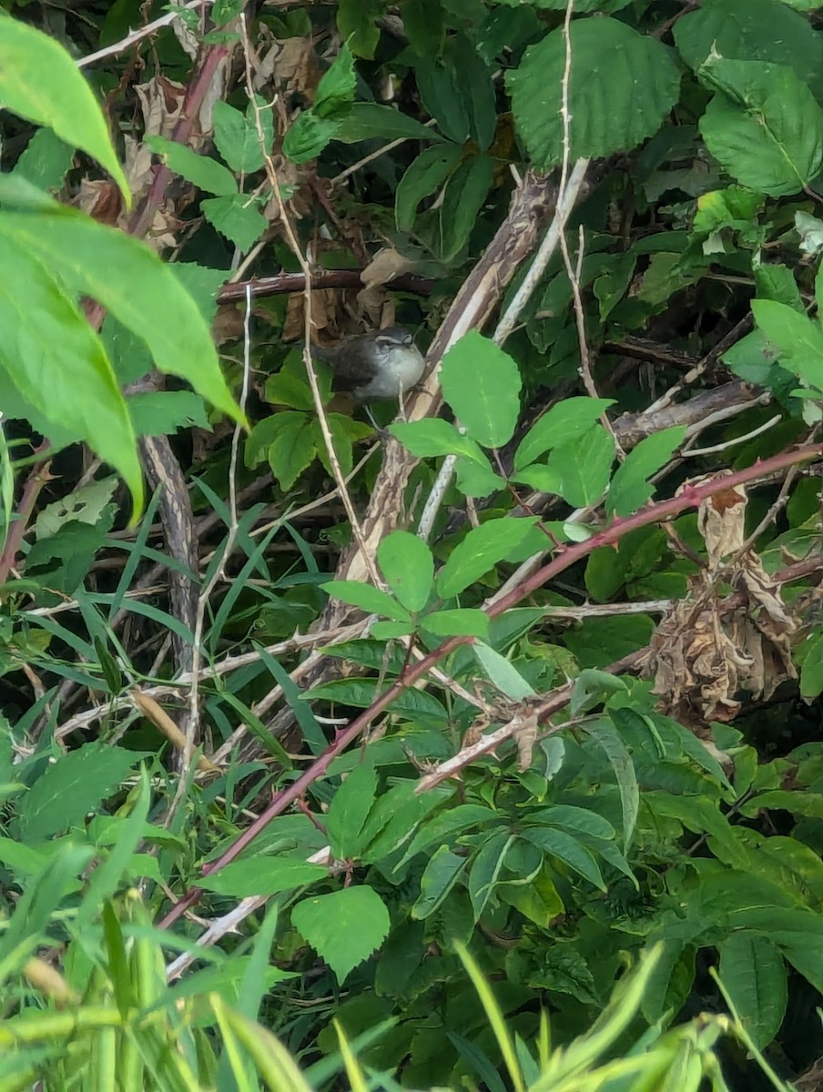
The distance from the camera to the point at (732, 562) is 927 millimeters.
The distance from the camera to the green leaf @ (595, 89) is 1144 millimeters.
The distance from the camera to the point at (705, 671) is 923 millimeters.
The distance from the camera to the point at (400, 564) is 890 millimeters.
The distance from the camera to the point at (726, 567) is 926 millimeters.
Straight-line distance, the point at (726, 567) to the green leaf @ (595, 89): 431 millimeters.
